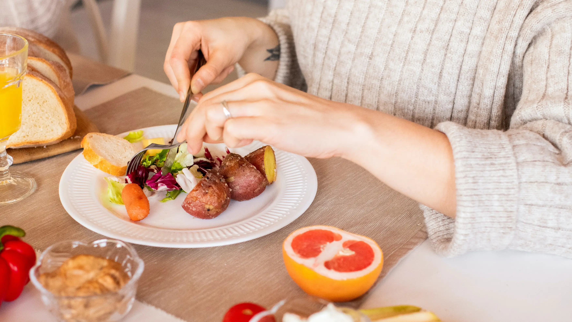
> What's larger, the white plate or the grapefruit half at column 332, row 262?
Options: the white plate | the grapefruit half
the white plate
> Where along the depth axis is the grapefruit half at column 332, row 262, counting from the camera?
Options: 33.6 centimeters | 109.6 centimeters | 60.7 centimeters
60.7 centimeters
> i need the depth for the knife
Options: 79.4 centimeters | 169.5 centimeters
79.4 centimeters
